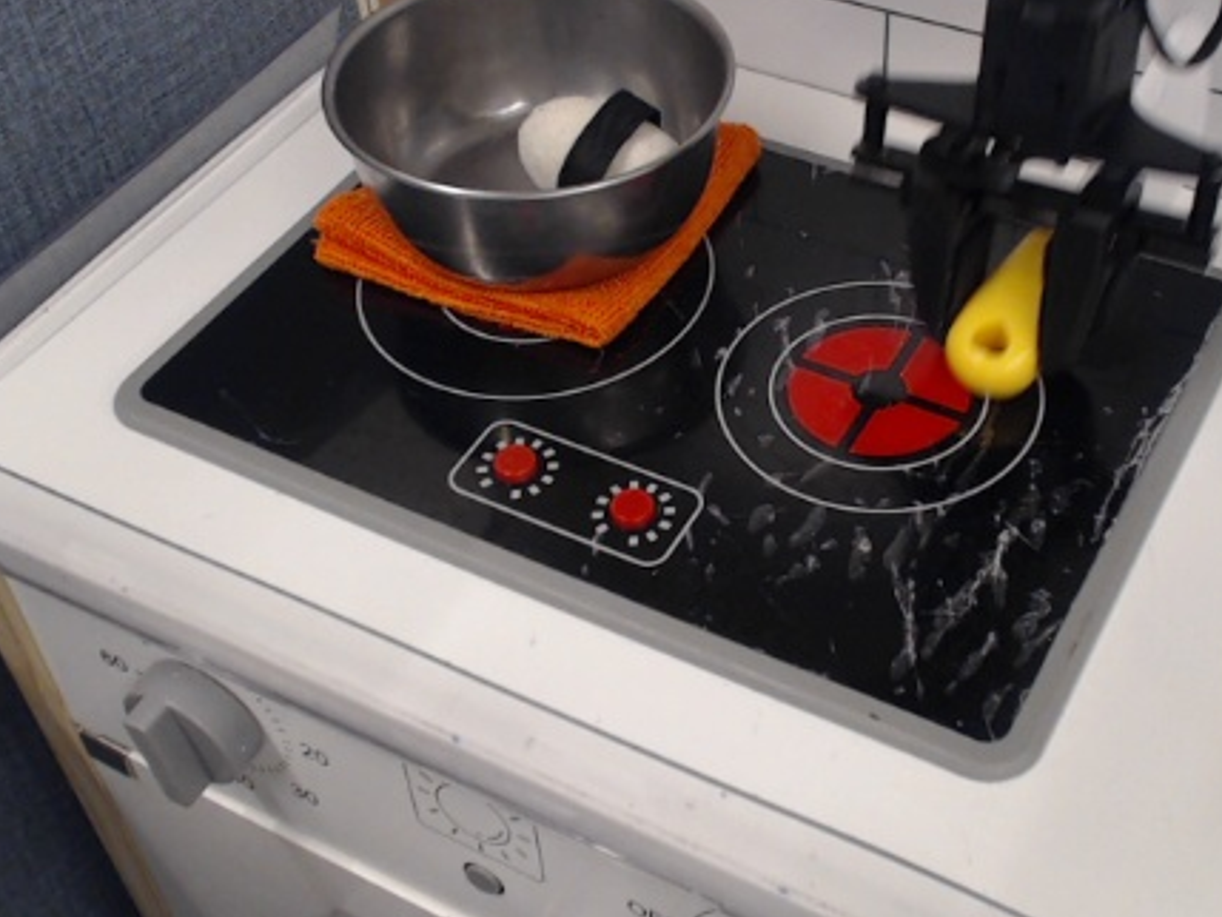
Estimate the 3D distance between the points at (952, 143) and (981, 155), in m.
0.014
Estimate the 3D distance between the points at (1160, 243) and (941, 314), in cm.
6.5
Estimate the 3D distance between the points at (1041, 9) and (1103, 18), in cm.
1.6
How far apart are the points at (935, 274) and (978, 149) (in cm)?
3.6
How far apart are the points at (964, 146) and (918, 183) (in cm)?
1.6
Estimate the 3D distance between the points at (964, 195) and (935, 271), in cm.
2.4
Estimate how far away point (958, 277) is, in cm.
47.8
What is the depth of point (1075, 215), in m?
0.443
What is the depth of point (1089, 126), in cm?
44.1
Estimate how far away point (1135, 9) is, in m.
0.446
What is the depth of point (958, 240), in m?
0.468
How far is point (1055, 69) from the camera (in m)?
0.427
